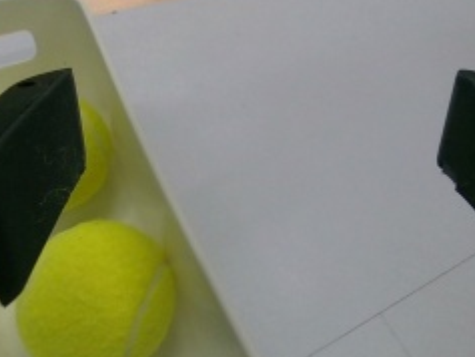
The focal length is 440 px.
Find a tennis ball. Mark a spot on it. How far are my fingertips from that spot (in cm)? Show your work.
Where the fingertips would meet: at (253, 111), depth ≈ 10.8 cm
Tennis ball: at (95, 127), depth ≈ 22.1 cm
Ahead = object depth − fingertip depth = 22.1 − 10.8 = 11.3 cm
Right of the fingertips ≈ -7.5 cm
Down from the fingertips ≈ 0.3 cm
Distance = √(ahead² + right² + down²) = √(11.3² + (-7.5)² + 0.3²) = 13.6 cm
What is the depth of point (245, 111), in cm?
31.8
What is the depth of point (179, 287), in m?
0.191
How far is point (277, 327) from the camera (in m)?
0.224
